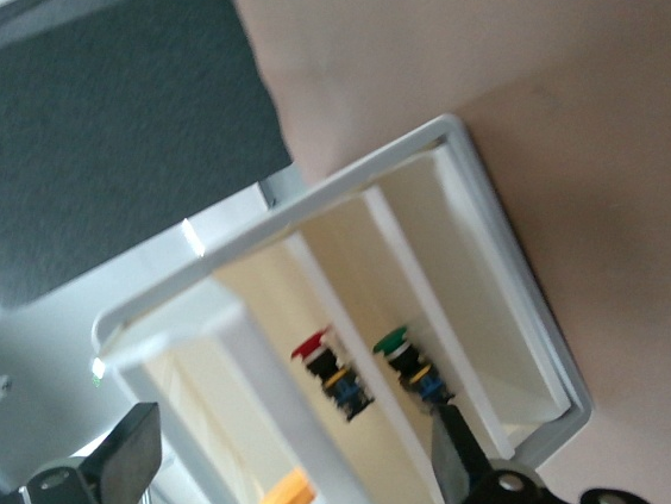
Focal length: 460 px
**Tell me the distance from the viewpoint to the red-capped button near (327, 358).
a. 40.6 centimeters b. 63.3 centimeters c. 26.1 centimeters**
a

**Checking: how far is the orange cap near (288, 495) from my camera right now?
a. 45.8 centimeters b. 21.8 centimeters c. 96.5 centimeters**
b

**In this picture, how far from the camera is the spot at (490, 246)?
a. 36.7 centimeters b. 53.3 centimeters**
a

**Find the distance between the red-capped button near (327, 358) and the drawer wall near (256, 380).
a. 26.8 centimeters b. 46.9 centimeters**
a

